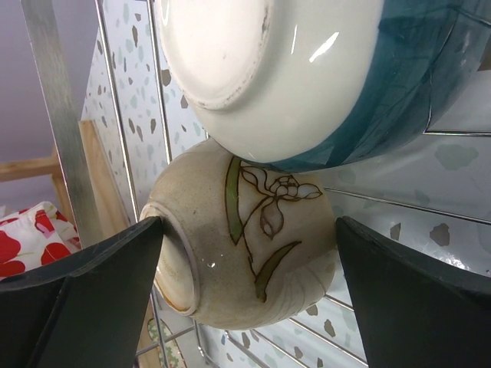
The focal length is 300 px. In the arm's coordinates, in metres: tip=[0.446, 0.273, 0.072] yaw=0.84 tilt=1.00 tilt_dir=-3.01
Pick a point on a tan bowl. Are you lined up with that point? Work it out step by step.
Tan bowl: at (246, 245)
Going straight down, the gripper lands at: (248, 224)
Offset right in the image ≈ 0.016 m
Offset up in the image ≈ 0.000 m
Image right, in the arm's axes = (cos(yaw), sin(yaw)) = (cos(0.84), sin(0.84)) = (0.667, 0.745)
Image up, in the arm's axes = (-sin(yaw), cos(yaw)) = (-0.745, 0.667)
Move = offset right × image right + offset up × image up = 0.016 × (0.667, 0.745) + 0.000 × (-0.745, 0.667) = (0.011, 0.012) m
Goal = tip + move = (0.446, 0.273) + (0.011, 0.012) = (0.457, 0.285) m
Length of the move = √(0.011² + 0.012²) = 0.016 m
Lined up (within 0.02 m)? 0.016 < 0.02, so yes
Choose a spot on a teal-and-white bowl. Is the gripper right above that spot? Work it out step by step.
Teal-and-white bowl: at (307, 69)
Going straight down, the gripper lands at: (248, 224)
Offset right in the image ≈ 0.056 m
Offset up in the image ≈ 0.066 m
Image right, in the arm's axes = (cos(yaw), sin(yaw)) = (cos(0.84), sin(0.84)) = (0.667, 0.745)
Image up, in the arm's axes = (-sin(yaw), cos(yaw)) = (-0.745, 0.667)
Move = offset right × image right + offset up × image up = 0.056 × (0.667, 0.745) + 0.066 × (-0.745, 0.667) = (-0.012, 0.086) m
Goal = tip + move = (0.446, 0.273) + (-0.012, 0.086) = (0.434, 0.359) m
Length of the move = √((-0.012)² + 0.086²) = 0.087 m
Lined up (within 0.02 m)? 0.087 ≥ 0.02, so no
